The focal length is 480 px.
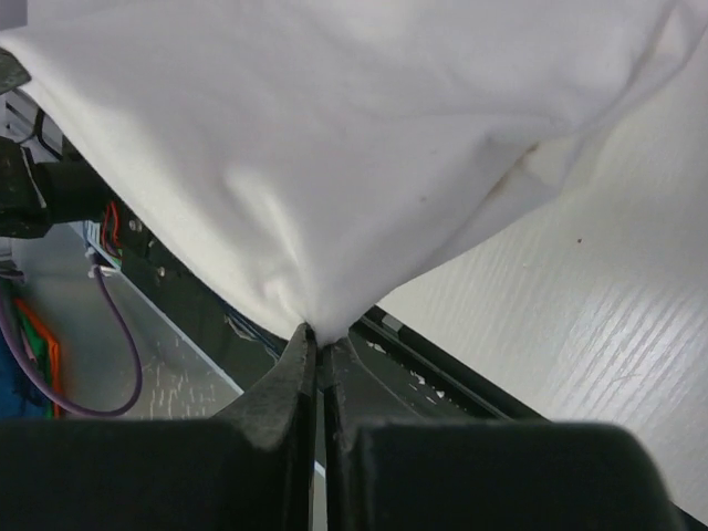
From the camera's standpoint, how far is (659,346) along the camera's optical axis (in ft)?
0.74

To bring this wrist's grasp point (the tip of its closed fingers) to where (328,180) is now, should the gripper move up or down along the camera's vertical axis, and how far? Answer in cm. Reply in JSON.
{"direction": "up", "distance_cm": 5.0}

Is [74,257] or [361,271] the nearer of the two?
[361,271]

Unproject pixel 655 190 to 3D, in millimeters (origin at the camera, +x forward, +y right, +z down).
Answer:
(217, 132, -33)

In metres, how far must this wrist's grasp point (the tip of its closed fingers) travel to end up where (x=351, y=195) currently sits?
0.05

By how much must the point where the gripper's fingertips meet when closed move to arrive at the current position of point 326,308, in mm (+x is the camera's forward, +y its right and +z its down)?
(-12, 2, -8)

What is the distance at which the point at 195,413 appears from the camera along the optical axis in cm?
47.6

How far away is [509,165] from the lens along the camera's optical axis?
0.21m

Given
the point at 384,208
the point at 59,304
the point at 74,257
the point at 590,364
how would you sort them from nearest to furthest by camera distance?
1. the point at 384,208
2. the point at 590,364
3. the point at 74,257
4. the point at 59,304

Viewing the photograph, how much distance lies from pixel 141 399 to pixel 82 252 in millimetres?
200

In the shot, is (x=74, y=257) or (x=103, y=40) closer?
(x=103, y=40)

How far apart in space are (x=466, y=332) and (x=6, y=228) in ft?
1.34

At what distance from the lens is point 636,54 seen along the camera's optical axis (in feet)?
0.68

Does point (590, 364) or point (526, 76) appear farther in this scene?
point (590, 364)

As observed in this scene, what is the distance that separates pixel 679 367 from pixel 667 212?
70mm

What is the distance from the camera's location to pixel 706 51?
19.9cm

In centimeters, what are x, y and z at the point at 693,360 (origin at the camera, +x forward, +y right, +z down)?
(21.8, 14.9, 4.2)

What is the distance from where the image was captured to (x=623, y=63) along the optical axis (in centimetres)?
20.9

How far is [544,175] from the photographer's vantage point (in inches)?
9.34

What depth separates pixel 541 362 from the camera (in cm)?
25.9

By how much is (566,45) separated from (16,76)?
25.5 centimetres

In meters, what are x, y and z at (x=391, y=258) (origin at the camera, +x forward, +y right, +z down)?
(0.156, 0.012, -0.002)

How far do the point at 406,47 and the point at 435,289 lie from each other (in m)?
0.14

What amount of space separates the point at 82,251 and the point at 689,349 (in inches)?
24.06

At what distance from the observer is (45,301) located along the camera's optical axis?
2.264ft

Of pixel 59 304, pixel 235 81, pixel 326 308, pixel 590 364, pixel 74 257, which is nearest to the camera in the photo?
pixel 326 308

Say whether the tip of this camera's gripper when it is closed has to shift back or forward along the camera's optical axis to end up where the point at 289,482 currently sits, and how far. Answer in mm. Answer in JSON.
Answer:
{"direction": "back", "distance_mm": 100}
